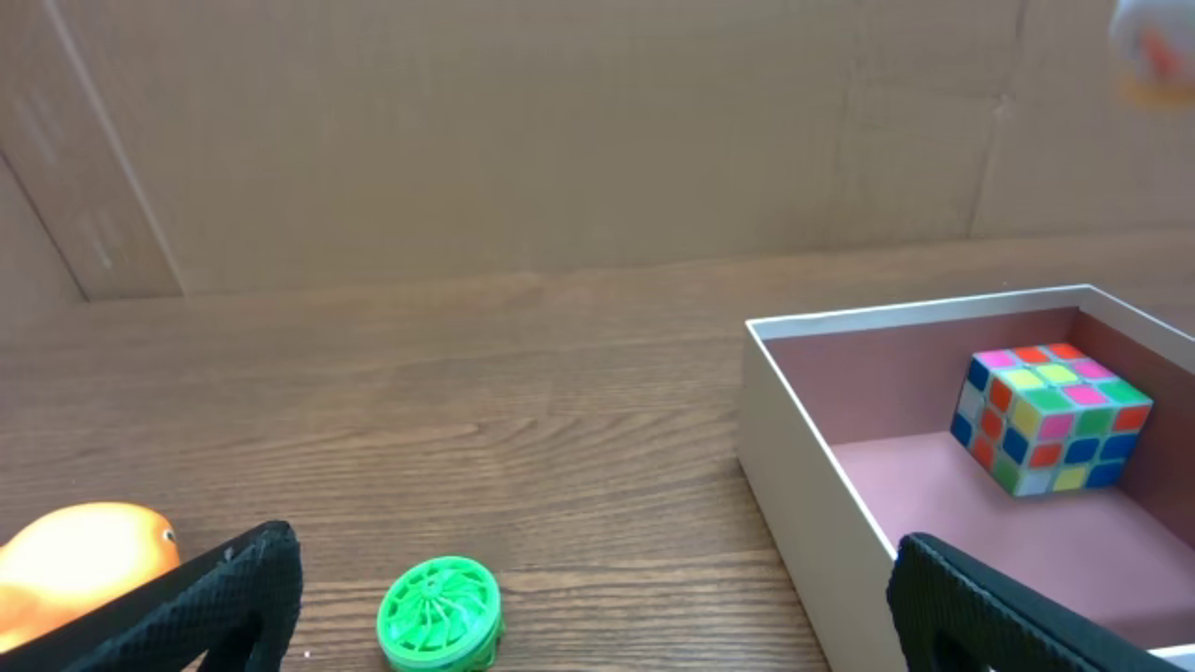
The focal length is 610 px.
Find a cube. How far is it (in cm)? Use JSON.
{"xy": [1052, 413], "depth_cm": 28.5}
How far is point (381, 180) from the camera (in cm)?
55.3
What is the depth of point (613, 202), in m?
0.574
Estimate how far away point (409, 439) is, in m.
0.387
